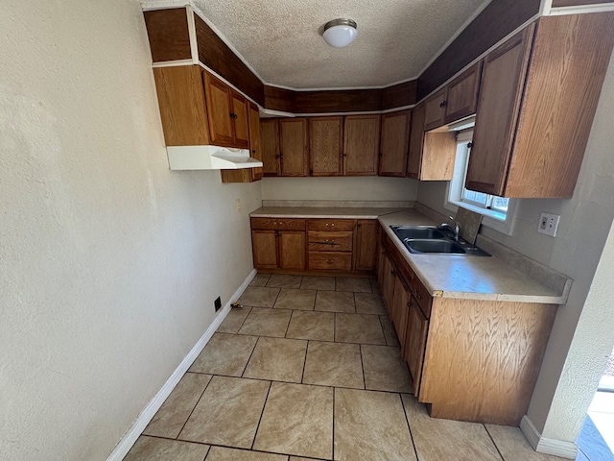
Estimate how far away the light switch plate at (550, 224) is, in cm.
128.9
